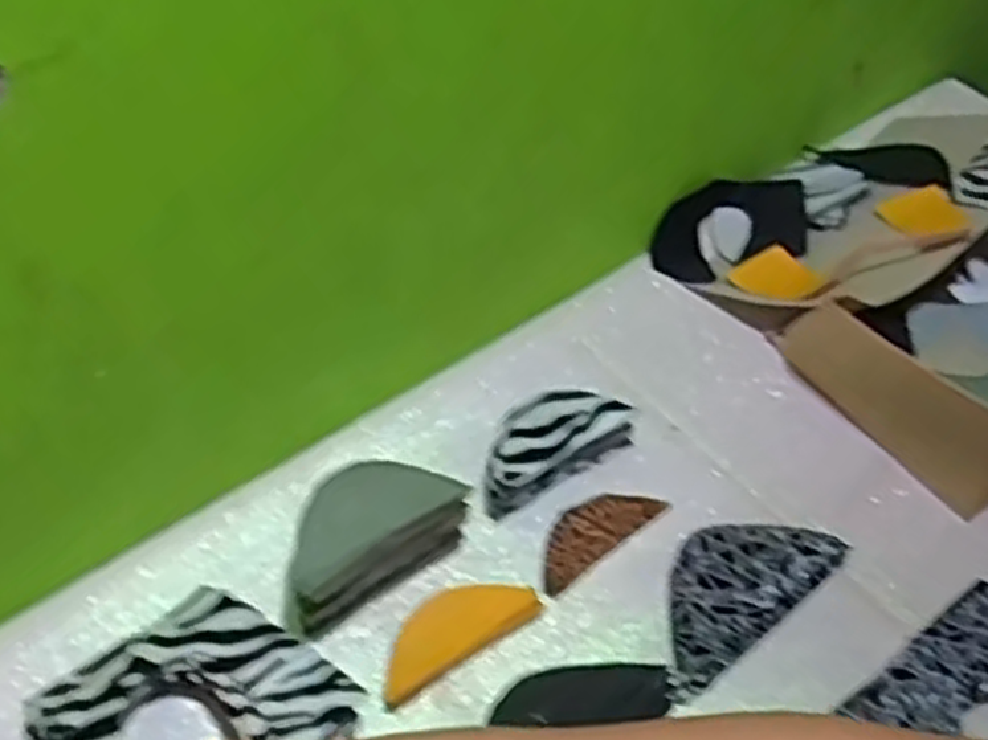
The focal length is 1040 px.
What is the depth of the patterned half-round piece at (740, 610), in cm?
67.4
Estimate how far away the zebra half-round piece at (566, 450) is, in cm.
72.2
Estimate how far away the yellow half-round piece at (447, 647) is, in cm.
64.3
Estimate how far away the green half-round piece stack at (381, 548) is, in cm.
65.5
